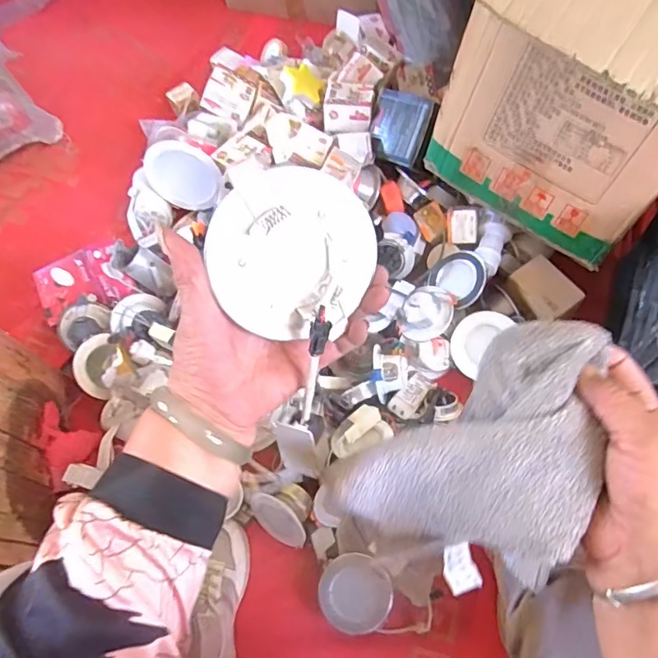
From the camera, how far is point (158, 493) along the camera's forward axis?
30.8cm

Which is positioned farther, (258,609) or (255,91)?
(255,91)

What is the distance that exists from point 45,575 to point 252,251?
20.8cm

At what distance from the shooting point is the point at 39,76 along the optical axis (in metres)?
1.399

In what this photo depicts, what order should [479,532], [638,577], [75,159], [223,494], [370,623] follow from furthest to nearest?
[75,159] > [370,623] > [223,494] > [479,532] > [638,577]

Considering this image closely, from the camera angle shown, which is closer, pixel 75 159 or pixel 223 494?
pixel 223 494

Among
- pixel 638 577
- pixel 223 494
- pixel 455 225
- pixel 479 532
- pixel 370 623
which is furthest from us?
pixel 455 225

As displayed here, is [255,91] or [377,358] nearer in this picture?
[377,358]

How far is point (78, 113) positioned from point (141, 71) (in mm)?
194

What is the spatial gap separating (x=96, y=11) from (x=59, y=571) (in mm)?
1571

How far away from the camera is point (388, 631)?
717mm

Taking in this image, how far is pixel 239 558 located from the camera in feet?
2.540

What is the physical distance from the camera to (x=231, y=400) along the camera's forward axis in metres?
0.337

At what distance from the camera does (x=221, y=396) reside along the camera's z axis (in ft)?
1.092

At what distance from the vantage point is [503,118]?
73.6 centimetres

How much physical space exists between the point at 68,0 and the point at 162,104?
0.487 m

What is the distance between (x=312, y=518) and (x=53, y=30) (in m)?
1.412

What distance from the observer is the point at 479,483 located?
29.7 centimetres

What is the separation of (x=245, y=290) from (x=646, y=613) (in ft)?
0.897

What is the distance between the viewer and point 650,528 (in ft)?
0.830

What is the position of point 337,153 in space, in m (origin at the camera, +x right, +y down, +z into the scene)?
(0.017, -0.291, 0.907)

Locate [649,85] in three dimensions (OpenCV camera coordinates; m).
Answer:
(0.317, -0.239, 0.522)

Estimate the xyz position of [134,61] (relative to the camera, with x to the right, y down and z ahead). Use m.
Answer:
(-0.473, -0.654, 1.387)
